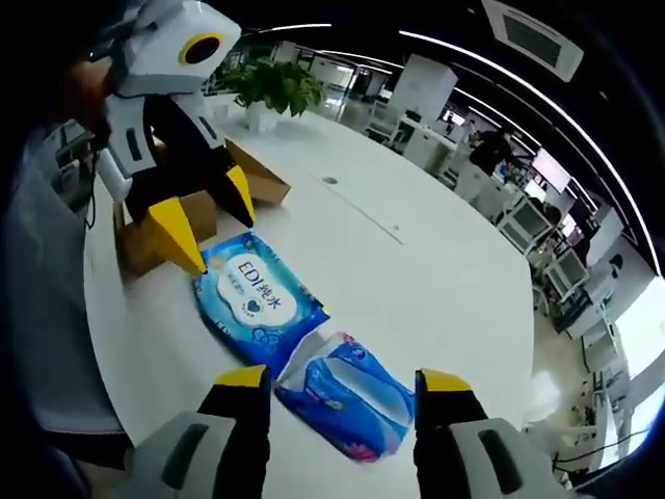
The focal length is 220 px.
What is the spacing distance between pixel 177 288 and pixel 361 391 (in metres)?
0.262

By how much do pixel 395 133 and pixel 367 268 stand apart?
10.318 ft

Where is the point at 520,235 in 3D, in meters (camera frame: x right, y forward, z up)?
(1.929, 1.796, 0.346)

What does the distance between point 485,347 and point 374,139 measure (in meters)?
3.444

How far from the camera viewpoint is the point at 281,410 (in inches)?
7.63

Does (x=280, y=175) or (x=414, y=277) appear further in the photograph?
(x=280, y=175)

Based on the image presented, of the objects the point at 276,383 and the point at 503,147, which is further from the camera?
the point at 503,147

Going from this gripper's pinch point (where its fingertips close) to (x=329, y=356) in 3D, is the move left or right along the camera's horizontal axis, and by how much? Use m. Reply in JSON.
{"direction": "left", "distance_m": 0.023}

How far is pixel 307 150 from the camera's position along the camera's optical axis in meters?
0.643

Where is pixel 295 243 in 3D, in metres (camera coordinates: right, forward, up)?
(-0.076, 0.356, 0.039)

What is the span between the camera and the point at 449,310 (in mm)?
368

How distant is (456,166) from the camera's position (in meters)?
2.444

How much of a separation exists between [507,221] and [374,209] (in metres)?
2.185

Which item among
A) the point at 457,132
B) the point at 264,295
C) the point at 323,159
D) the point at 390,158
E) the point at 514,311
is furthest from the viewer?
the point at 457,132

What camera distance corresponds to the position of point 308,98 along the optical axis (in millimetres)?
600

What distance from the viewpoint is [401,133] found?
9.278ft

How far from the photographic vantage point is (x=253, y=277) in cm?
25.2

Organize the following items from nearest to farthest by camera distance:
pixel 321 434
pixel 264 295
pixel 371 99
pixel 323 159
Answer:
1. pixel 321 434
2. pixel 264 295
3. pixel 323 159
4. pixel 371 99

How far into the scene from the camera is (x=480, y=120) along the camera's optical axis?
4042 millimetres

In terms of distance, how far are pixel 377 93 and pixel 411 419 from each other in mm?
6294

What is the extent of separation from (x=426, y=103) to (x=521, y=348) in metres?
5.655

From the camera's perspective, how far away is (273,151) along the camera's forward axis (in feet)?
1.881

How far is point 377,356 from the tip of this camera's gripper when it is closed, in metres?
0.160

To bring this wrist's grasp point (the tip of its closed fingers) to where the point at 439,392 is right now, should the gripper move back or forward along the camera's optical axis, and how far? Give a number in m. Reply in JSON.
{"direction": "back", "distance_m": 0.051}

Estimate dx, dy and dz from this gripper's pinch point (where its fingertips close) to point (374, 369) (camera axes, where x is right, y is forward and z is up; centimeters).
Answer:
(2.1, 7.0, -4.4)

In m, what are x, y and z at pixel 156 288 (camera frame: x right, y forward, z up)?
(-0.256, 0.223, -0.029)

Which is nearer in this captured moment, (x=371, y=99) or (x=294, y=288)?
(x=294, y=288)
